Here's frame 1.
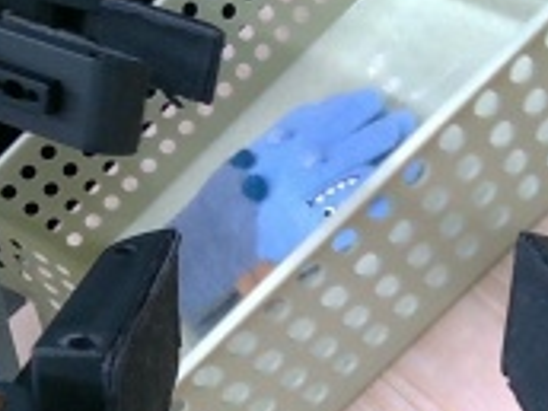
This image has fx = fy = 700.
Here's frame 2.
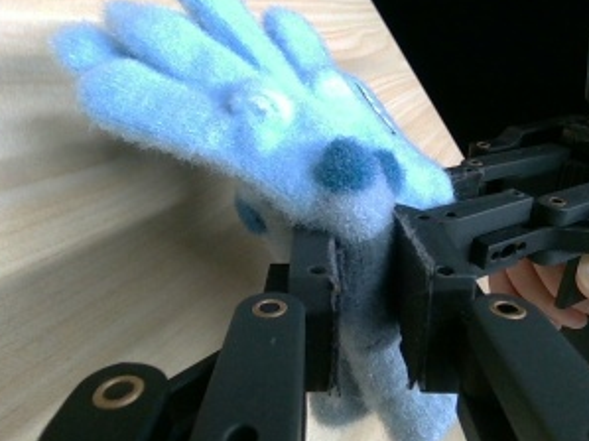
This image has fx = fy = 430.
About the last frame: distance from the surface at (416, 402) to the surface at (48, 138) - 4.7 in
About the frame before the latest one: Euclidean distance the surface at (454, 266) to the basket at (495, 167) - 1.5 in
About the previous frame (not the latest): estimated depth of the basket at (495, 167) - 9.0 in
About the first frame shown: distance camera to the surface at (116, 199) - 15.6 in
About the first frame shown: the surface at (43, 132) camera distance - 6.6 in
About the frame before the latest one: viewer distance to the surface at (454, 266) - 9.7 in
